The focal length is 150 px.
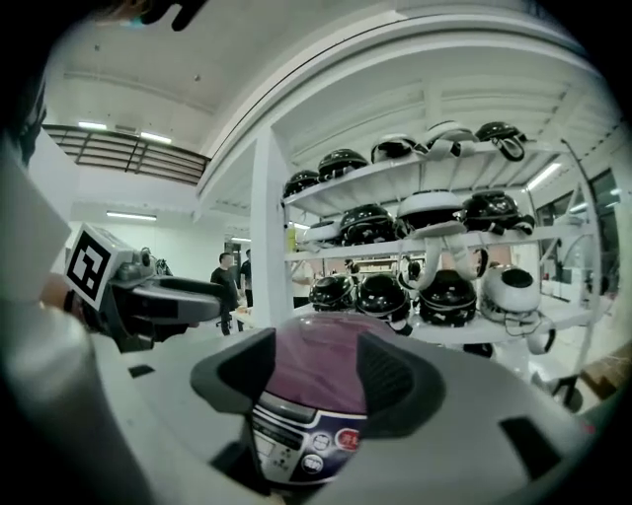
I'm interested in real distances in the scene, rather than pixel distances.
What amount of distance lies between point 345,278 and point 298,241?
495 mm

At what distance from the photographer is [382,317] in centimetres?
71.2

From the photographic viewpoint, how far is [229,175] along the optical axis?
1.739m

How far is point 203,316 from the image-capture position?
12.4 centimetres

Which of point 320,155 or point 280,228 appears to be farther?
point 320,155

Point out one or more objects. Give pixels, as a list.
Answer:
- button panel (301, 444)

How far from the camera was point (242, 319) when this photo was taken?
1599mm

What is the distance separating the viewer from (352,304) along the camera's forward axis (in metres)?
1.091

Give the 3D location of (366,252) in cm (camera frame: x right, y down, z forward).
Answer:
(24.9, -1.4, 71.7)

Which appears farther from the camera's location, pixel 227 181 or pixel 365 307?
pixel 227 181

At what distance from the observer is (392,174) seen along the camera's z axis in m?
0.725

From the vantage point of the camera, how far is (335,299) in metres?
1.021

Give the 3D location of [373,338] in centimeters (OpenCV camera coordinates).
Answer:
(3.4, 5.0, 7.9)

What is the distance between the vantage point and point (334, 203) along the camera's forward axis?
1.187 meters

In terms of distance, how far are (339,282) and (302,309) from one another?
354mm

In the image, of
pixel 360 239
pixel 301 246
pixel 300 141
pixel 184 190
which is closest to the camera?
pixel 360 239

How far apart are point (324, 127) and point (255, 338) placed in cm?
201.5

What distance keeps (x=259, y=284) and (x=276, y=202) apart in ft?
2.085
